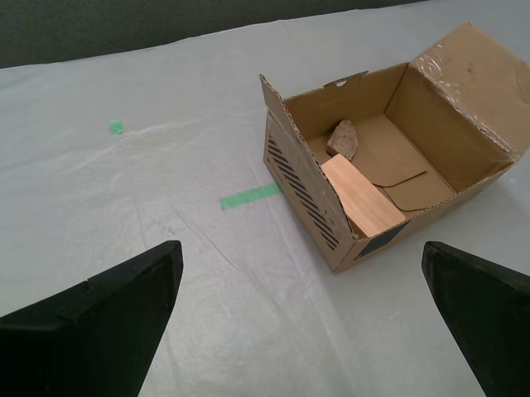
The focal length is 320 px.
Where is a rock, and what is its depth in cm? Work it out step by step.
Location: (343, 141)
Edges: (332, 134), (357, 146)
Apparent size = √((357 − 332)² + (146 − 134)²) = 28 px
Real size ≈ 4.0 cm
Depth = focal length × real size ÷ apparent size = 320 × 4.0 ÷ 28 = 45.7 cm
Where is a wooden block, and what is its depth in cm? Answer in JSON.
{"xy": [370, 211], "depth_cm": 40.0}
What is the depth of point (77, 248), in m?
0.386
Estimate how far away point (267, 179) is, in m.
0.462
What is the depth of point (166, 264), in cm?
9.1
